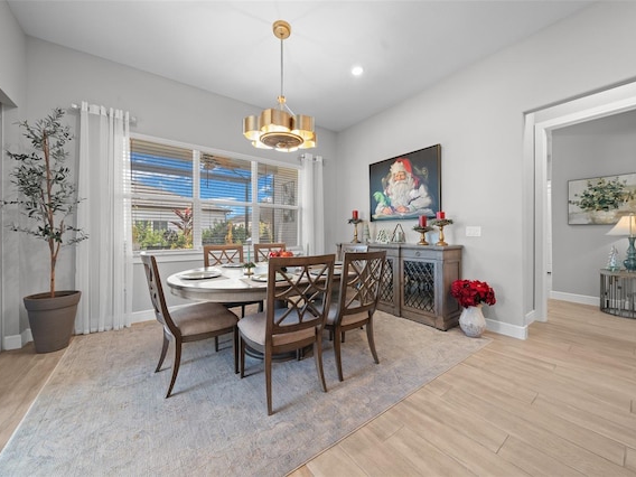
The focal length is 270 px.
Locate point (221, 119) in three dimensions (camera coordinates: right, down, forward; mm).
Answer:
(-1337, -1659, 3735)

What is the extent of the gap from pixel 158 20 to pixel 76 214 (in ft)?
6.73

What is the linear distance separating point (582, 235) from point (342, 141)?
404 cm

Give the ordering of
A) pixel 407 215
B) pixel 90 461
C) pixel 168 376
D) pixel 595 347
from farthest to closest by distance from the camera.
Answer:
1. pixel 407 215
2. pixel 595 347
3. pixel 168 376
4. pixel 90 461

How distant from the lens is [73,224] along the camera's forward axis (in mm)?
2838

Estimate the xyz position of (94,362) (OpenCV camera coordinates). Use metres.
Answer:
(-1.81, 1.01, 2.20)

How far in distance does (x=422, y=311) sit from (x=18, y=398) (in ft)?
11.1

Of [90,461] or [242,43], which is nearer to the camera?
[90,461]

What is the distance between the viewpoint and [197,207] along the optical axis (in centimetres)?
360

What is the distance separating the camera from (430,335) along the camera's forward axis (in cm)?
273

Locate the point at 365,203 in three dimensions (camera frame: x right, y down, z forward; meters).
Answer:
(0.81, -0.59, 4.42)

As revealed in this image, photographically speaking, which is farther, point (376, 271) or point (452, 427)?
point (376, 271)

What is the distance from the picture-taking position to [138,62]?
3038 millimetres

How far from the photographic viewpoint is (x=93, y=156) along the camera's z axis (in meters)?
2.89

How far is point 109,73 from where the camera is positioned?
9.92 feet

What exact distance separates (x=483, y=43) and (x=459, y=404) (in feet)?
10.7

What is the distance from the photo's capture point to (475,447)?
4.26 ft

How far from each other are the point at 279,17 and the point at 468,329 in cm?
343

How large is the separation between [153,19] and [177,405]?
3129 mm

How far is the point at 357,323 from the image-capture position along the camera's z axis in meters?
2.04

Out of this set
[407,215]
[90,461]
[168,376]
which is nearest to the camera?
[90,461]

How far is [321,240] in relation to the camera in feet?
15.3

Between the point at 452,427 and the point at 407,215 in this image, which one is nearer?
the point at 452,427
